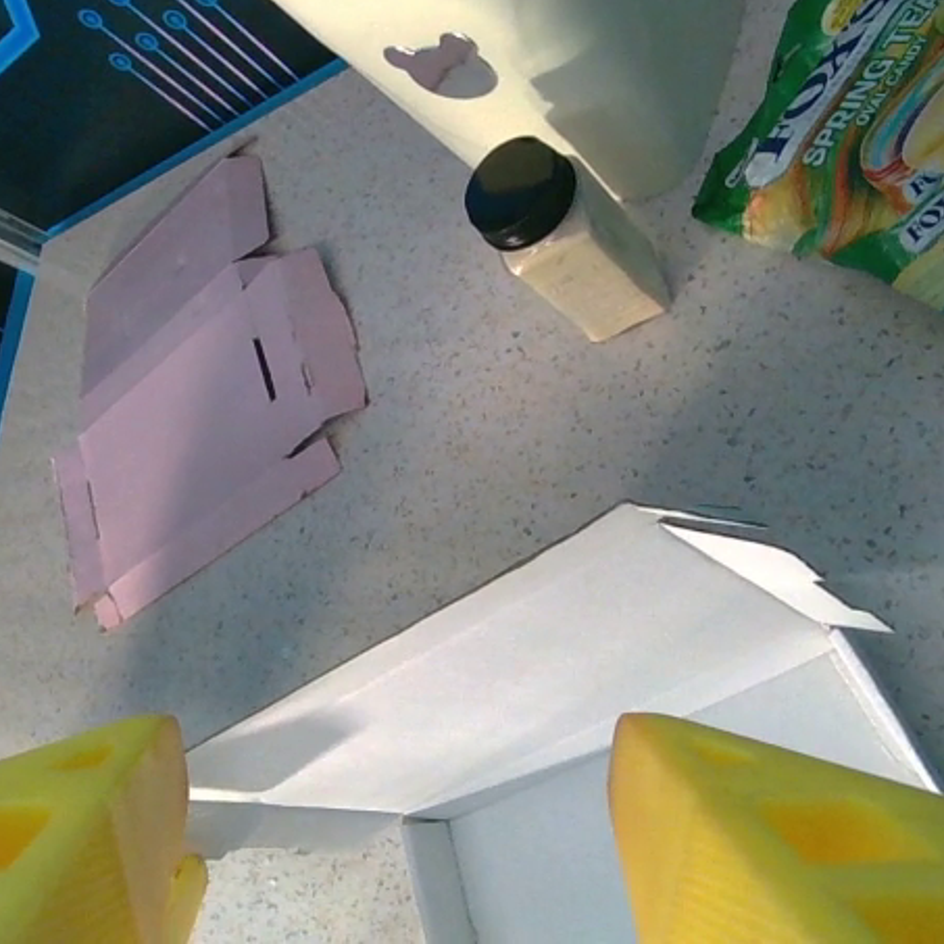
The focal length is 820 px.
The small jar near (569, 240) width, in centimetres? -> The small jar near (569, 240): about 4.6 cm.
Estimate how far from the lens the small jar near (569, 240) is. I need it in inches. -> It's roughly 12.4 in from the lens.
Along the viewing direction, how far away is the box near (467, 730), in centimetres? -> Estimated at 27.9 cm.
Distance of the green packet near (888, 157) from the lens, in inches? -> 11.5 in, roughly.
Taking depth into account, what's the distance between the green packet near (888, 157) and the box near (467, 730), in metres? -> Estimated: 0.254 m.
